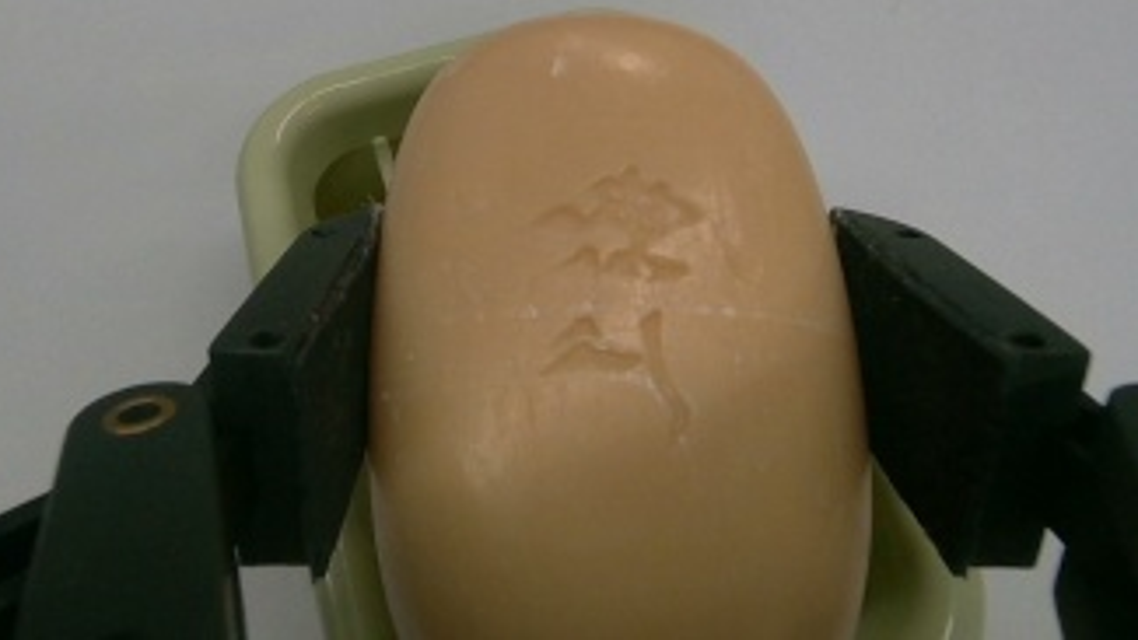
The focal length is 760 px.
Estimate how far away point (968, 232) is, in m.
0.16
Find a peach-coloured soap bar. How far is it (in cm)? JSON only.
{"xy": [621, 459], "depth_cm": 7.1}
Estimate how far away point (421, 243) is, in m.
0.08
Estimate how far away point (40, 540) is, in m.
0.05
